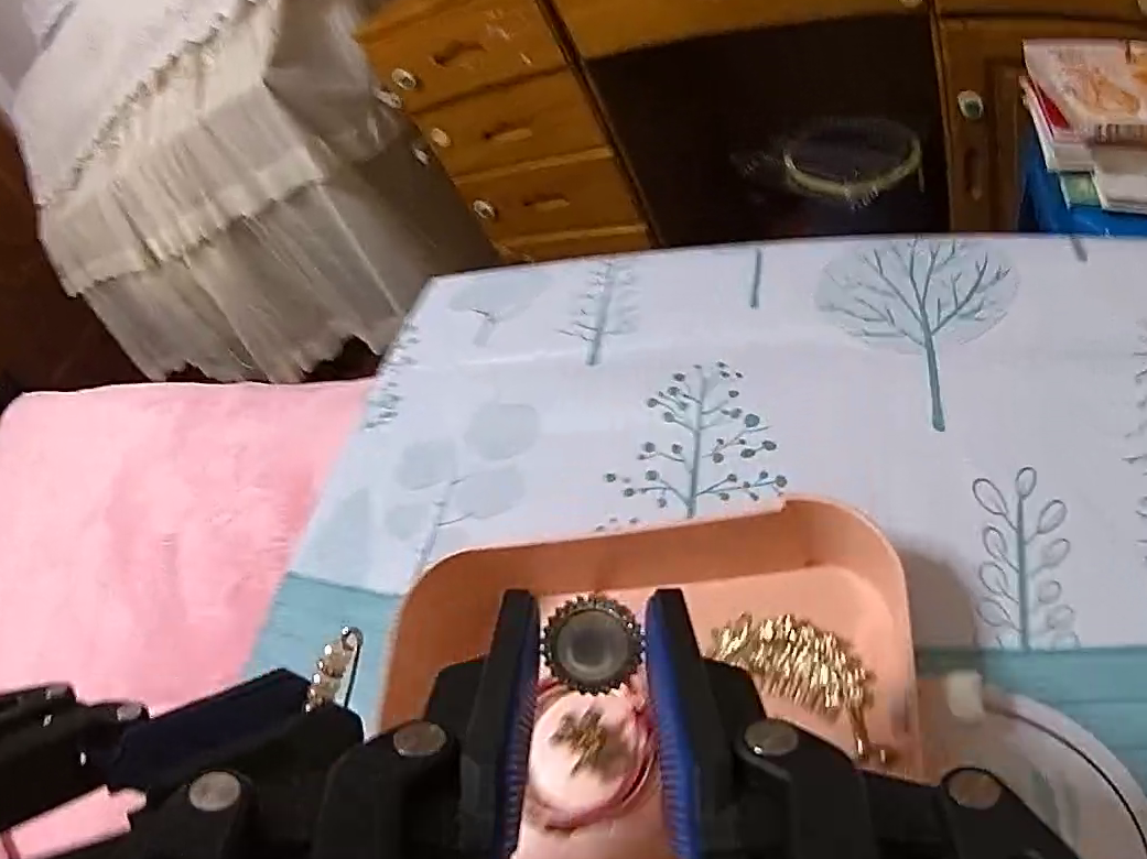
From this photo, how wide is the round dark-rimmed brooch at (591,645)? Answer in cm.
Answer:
1.9 centimeters
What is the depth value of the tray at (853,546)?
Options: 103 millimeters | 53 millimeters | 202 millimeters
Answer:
202 millimeters
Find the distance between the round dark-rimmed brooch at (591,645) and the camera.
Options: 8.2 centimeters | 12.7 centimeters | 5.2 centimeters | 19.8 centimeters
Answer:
12.7 centimeters
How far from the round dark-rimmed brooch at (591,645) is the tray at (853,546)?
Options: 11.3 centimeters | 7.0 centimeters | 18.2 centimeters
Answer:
11.3 centimeters
